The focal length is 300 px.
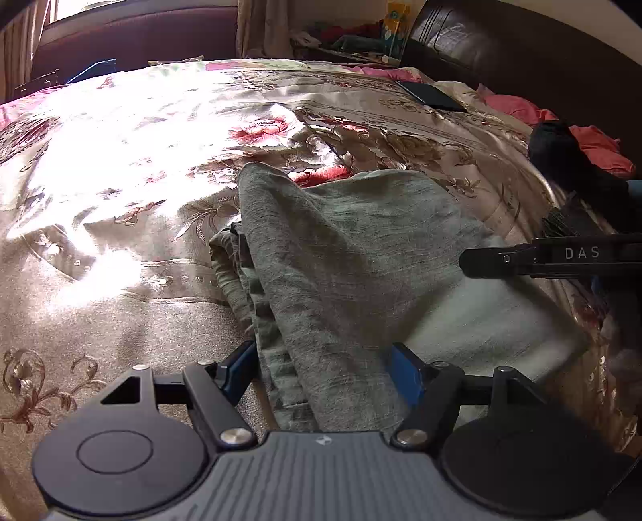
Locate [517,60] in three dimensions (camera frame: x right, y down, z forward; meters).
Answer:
(0.752, -0.841, 0.734)

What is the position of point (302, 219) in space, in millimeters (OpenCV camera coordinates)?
(-11, -33, 166)

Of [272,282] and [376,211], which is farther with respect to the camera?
[376,211]

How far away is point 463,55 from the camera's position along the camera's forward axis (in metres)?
0.918

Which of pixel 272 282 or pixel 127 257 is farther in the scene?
pixel 127 257

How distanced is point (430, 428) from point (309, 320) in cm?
7.7

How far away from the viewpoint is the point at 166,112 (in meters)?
0.369

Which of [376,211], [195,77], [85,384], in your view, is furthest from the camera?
[195,77]

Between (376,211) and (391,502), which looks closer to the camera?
(391,502)

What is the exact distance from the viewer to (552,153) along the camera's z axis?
430 millimetres

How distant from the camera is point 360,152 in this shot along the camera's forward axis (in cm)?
34.0

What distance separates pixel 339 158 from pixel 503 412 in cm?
29.8

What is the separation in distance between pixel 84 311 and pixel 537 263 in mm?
266

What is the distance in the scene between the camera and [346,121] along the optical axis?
1.362 feet

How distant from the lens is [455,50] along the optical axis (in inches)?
36.85

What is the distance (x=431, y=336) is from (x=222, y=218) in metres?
0.172

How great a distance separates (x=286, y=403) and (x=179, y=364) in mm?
68

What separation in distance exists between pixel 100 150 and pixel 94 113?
20.7 cm

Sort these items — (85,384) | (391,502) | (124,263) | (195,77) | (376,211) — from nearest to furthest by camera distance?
1. (391,502)
2. (85,384)
3. (124,263)
4. (376,211)
5. (195,77)

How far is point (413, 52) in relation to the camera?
111.0 centimetres

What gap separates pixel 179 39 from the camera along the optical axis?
1.200m

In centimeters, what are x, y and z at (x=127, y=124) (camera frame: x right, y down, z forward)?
(-28.6, -22.5, 32.7)

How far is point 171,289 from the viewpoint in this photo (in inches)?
6.71
